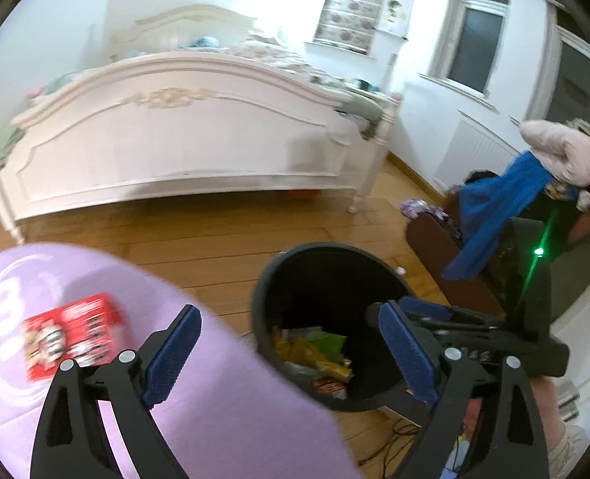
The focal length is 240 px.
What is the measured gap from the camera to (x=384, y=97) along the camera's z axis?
1.908 metres

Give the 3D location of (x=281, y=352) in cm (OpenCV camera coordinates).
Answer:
(-3.0, 26.1, 51.3)

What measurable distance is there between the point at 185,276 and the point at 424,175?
6.307 ft

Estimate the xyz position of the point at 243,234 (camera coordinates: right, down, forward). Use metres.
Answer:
(-0.226, -0.023, 1.039)

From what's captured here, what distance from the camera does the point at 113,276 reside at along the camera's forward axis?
15.8 cm

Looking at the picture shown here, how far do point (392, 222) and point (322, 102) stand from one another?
0.859 m

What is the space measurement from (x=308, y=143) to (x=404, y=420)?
1122 millimetres

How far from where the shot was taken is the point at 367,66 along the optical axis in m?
1.971

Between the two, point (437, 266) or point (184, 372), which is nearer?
point (184, 372)

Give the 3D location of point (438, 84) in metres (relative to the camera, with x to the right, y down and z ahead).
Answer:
(1.219, -1.305, 1.438)

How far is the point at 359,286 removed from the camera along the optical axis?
45.7 centimetres

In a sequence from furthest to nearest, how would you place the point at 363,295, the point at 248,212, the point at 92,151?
the point at 248,212 > the point at 92,151 > the point at 363,295

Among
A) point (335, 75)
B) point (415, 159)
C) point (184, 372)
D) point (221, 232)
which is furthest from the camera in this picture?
point (335, 75)

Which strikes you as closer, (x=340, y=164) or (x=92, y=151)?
(x=92, y=151)

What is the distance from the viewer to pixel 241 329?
0.729 meters

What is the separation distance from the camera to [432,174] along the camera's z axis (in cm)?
170.2

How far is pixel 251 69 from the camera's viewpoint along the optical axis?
64.8 cm

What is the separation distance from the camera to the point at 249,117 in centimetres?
79.4

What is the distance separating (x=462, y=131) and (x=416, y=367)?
1941 millimetres

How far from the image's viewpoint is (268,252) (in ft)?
3.265

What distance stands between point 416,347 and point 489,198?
3.123 feet

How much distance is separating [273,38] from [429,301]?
2196mm

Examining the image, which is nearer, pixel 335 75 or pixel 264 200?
pixel 264 200
